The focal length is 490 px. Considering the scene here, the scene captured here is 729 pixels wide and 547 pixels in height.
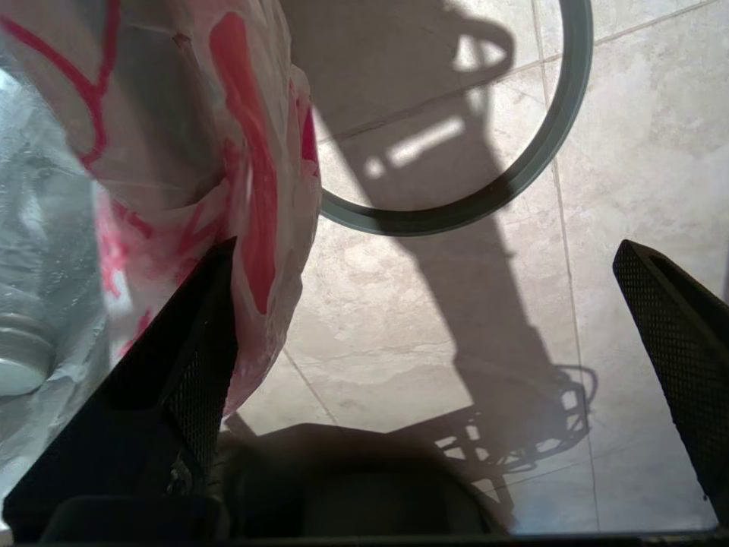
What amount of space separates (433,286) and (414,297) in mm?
23

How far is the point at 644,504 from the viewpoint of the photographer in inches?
30.98

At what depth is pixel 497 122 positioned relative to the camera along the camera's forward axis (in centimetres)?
39.2

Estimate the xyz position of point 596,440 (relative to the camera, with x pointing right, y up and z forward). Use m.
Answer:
(0.327, -0.235, 0.665)

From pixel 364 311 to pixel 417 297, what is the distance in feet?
0.186

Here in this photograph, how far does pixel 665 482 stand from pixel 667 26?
2.329 feet

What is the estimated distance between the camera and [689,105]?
0.394m

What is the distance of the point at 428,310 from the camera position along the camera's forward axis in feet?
1.674

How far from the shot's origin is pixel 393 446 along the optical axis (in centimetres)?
63.3

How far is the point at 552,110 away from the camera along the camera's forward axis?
0.388m

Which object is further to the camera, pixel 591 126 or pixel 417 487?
pixel 417 487

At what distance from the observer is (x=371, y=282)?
0.487 metres

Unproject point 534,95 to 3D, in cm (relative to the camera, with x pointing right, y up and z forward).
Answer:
(13.4, 14.1, 38.0)

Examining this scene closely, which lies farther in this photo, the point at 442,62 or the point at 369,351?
the point at 369,351

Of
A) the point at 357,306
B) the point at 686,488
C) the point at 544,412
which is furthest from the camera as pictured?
the point at 686,488

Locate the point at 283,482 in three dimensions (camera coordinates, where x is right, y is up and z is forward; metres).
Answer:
(-0.098, -0.253, 0.601)

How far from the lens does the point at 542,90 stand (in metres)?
0.378

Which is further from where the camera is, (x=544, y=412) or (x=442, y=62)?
(x=544, y=412)

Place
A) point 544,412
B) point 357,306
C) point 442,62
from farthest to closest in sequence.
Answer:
point 544,412
point 357,306
point 442,62

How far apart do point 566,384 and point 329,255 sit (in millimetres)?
346

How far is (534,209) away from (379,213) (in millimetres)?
145

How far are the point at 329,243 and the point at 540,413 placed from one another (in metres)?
0.372

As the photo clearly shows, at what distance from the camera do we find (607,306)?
52.4 cm
